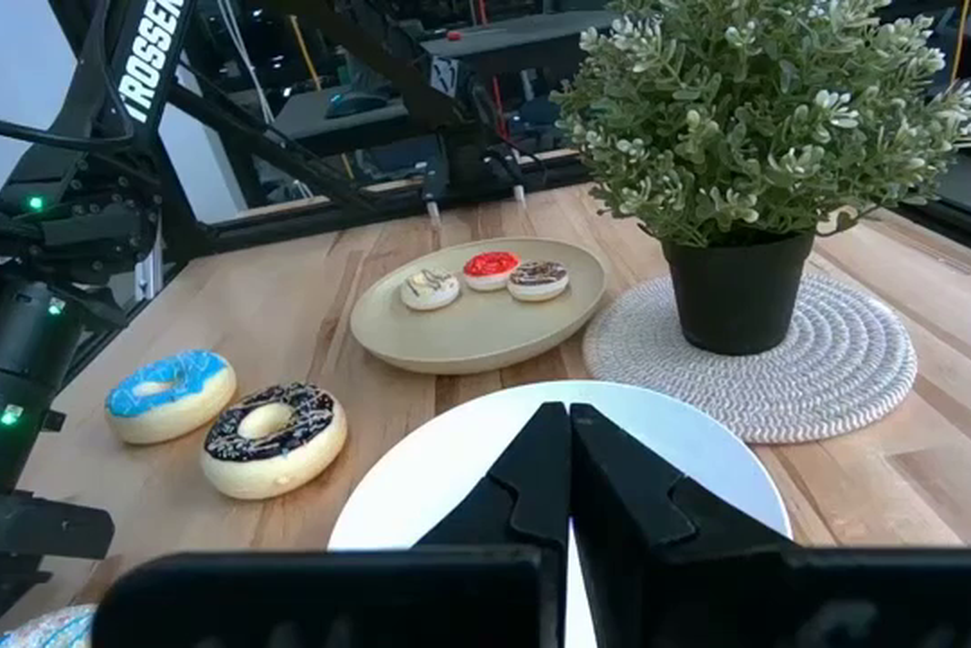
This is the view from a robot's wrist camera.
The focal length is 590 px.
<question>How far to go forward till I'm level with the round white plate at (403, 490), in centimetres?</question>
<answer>14.6 centimetres.</answer>
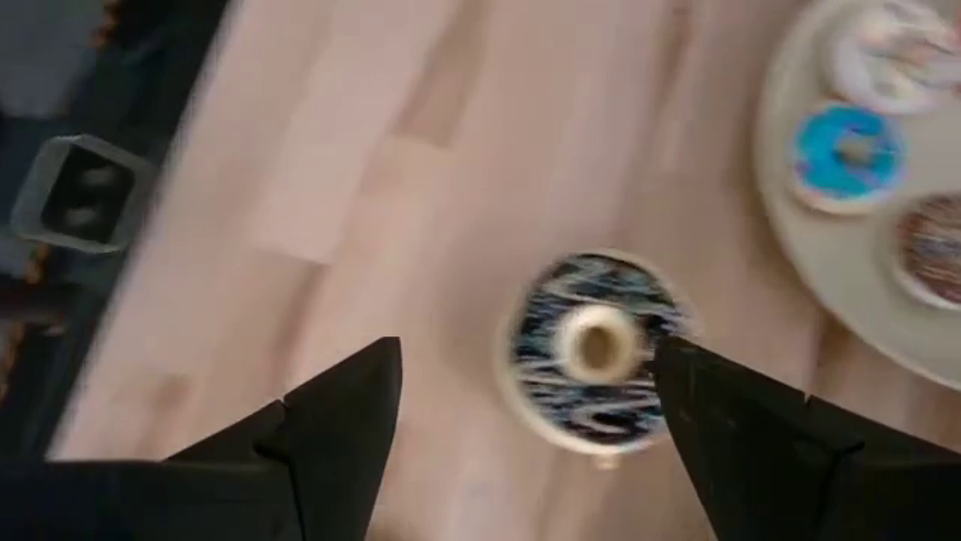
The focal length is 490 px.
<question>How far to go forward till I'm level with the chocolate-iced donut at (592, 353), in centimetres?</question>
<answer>7.5 centimetres.</answer>
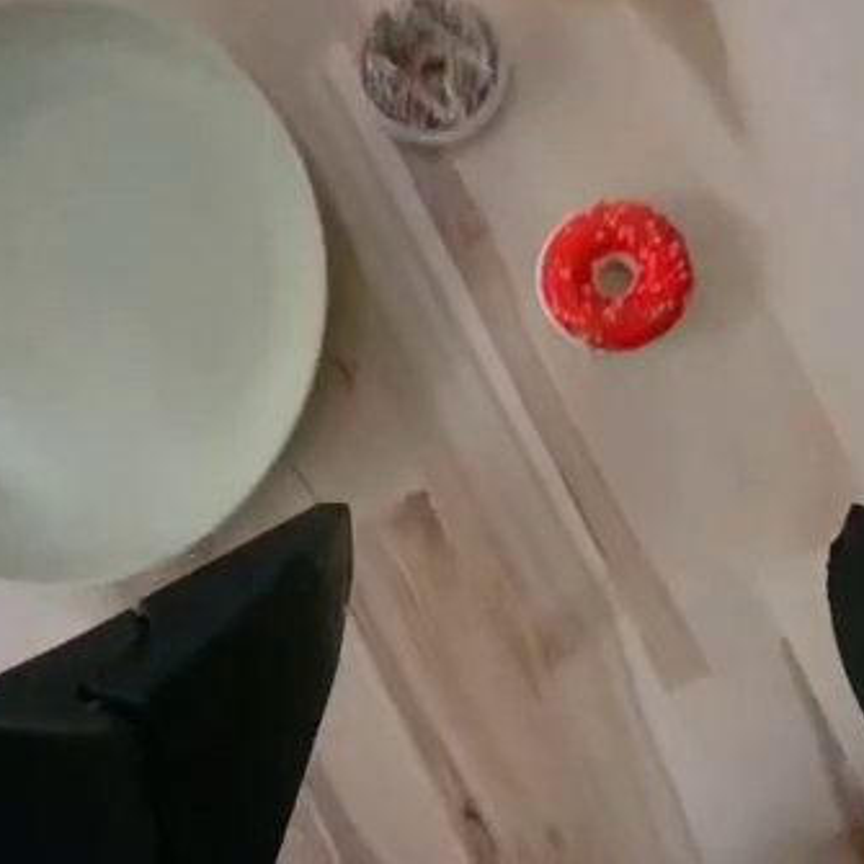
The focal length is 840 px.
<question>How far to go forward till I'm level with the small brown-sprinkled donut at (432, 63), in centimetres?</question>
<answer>21.8 centimetres.</answer>
